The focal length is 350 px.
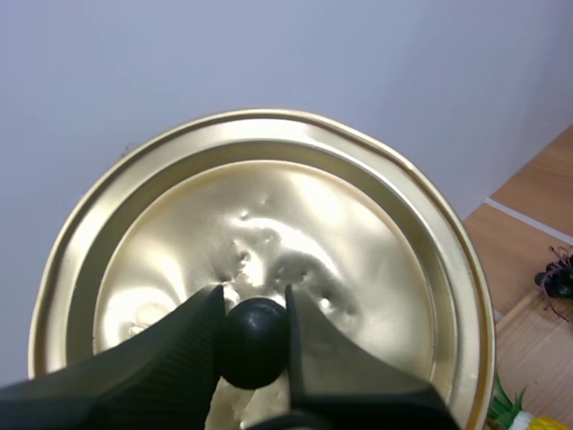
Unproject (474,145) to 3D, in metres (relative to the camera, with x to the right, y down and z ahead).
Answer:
(0.260, -0.098, 0.495)

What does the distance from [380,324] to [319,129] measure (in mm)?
81

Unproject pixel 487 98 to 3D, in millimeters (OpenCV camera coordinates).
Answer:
(257, -153, 456)

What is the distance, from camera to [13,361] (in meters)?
0.273

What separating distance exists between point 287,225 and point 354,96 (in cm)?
22.9

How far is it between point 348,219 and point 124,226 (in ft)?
0.304

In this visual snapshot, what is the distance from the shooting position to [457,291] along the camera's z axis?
0.418 feet

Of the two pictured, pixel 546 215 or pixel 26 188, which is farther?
pixel 546 215

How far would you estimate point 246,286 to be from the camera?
0.454 ft

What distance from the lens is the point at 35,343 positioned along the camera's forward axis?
12.9 centimetres

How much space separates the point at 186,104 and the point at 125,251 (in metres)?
0.139

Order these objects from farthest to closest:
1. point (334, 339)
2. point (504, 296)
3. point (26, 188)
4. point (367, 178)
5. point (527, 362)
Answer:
point (504, 296) > point (527, 362) > point (26, 188) > point (367, 178) > point (334, 339)

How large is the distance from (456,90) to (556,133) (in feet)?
1.190

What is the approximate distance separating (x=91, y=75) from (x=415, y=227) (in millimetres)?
204

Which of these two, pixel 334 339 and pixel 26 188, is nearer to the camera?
pixel 334 339

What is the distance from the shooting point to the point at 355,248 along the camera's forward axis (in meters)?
0.141

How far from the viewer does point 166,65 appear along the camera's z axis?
228 millimetres

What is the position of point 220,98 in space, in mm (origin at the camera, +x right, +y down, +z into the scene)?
(-54, -86, 259)

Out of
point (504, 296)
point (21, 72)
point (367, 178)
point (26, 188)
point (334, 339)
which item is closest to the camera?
point (334, 339)

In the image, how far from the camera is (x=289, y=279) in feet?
0.456

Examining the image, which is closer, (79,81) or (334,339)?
(334,339)

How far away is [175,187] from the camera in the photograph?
5.81 inches

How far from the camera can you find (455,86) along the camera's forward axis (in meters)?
0.407
